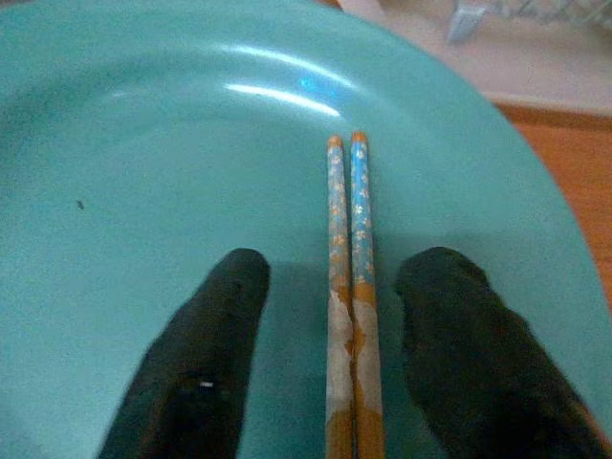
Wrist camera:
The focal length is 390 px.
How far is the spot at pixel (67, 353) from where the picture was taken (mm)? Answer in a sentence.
The spot at pixel (67, 353) is at a depth of 104 millimeters.
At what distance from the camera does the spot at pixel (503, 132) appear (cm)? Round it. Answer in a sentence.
Measured from the camera, the spot at pixel (503, 132) is 14 centimeters away.
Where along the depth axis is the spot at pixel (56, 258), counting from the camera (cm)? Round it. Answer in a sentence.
Looking through the camera, the spot at pixel (56, 258) is about 12 centimeters away.
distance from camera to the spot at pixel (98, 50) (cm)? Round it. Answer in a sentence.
The depth of the spot at pixel (98, 50) is 14 centimeters.
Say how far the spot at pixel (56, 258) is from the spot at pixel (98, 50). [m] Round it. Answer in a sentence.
The distance from the spot at pixel (56, 258) to the spot at pixel (98, 50) is 0.08 meters.
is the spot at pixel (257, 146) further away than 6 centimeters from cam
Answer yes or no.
Yes
